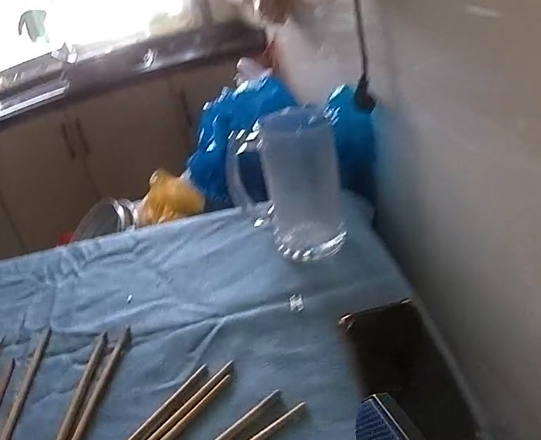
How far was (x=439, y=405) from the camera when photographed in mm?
293

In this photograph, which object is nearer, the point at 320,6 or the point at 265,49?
the point at 320,6

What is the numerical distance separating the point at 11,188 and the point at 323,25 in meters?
1.224

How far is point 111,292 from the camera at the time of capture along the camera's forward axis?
473 millimetres

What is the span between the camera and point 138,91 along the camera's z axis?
1.359m

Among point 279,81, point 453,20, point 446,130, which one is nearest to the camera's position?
point 453,20

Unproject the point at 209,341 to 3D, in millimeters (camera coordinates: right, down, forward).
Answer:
(-54, 111, 391)

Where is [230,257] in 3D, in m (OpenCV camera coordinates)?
(-0.045, 0.043, 0.505)

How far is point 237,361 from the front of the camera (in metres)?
0.369

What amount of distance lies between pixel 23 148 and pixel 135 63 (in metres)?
0.503

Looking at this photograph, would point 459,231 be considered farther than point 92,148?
No

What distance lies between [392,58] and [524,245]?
1.009ft

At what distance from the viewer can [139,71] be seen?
1.353 meters

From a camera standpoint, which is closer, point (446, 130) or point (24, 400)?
point (24, 400)

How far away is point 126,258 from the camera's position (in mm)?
527

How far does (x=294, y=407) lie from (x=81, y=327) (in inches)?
9.59

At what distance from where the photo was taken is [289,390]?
0.337 metres

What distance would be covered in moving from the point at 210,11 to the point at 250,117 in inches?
48.60

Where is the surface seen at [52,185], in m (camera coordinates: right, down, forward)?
(-0.763, -0.138, 1.433)

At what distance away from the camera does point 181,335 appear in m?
0.400

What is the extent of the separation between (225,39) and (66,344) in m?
1.362

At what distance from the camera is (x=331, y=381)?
1.116 ft

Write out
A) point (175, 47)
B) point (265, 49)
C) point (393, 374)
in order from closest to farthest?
point (393, 374), point (265, 49), point (175, 47)
